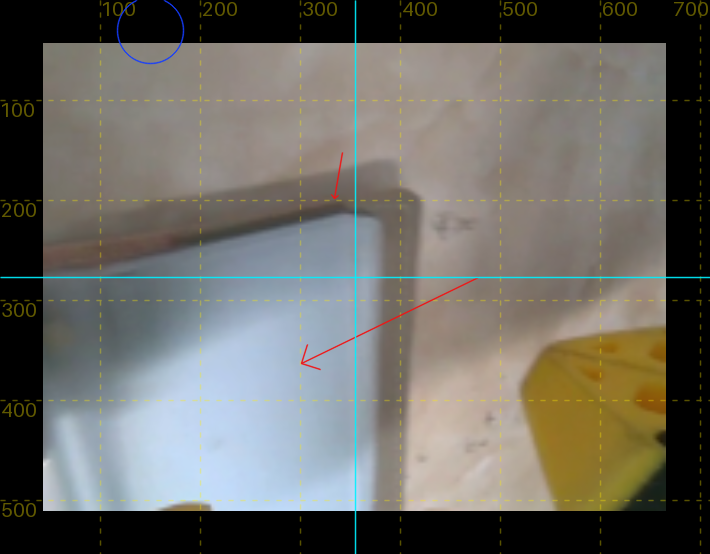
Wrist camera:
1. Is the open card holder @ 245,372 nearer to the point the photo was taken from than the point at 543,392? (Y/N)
Y
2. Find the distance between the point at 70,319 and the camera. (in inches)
3.9 in
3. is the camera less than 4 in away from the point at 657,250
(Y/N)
N
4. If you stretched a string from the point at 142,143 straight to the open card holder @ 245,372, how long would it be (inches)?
1.9 in
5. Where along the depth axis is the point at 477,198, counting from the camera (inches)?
6.5 in
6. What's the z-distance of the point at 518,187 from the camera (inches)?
6.9 in
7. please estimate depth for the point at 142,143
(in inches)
4.2 in
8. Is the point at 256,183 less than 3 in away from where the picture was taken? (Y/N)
N
